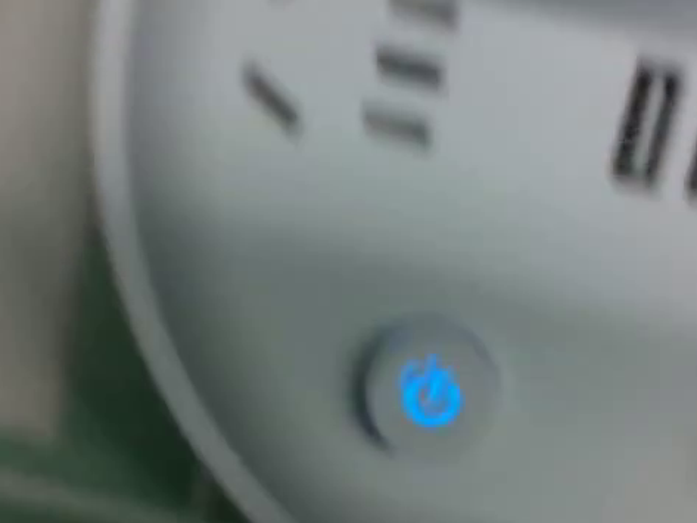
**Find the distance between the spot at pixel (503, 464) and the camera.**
0.155 m

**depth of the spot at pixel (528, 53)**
0.150 m

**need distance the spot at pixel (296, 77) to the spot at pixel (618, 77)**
0.036 m

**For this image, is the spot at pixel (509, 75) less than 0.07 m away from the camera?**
no

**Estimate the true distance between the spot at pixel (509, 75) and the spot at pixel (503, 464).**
0.045 m

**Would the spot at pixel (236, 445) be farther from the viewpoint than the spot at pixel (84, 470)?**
no

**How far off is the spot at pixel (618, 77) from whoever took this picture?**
0.151 m

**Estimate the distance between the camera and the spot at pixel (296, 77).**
0.151 m

